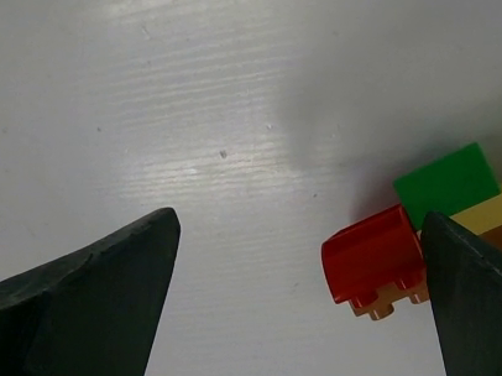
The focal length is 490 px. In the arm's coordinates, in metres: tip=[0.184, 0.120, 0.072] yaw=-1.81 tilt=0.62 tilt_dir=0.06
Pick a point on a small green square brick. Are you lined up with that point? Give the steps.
Small green square brick: at (458, 181)
Where the gripper would land if lowered vertically: (336, 163)
Offset right in the image ≈ 0.048 m
Offset up in the image ≈ 0.006 m, ignoring height (the point only appears below the landing spot because of the viewpoint)
Image right, in the arm's axes = (cos(yaw), sin(yaw)) = (cos(-1.81), sin(-1.81)) = (-0.237, -0.972)
Image up, in the arm's axes = (-sin(yaw), cos(yaw)) = (0.972, -0.237)
Move = offset right × image right + offset up × image up = 0.048 × (-0.237, -0.972) + 0.006 × (0.972, -0.237) = (-0.006, -0.048) m
Goal = tip + move = (0.184, 0.120) + (-0.006, -0.048) = (0.178, 0.072) m
Distance to move = √((-0.006)² + (-0.048)²) = 0.048 m
Lined up (within 0.02 m)? 0.048 ≥ 0.02, so no
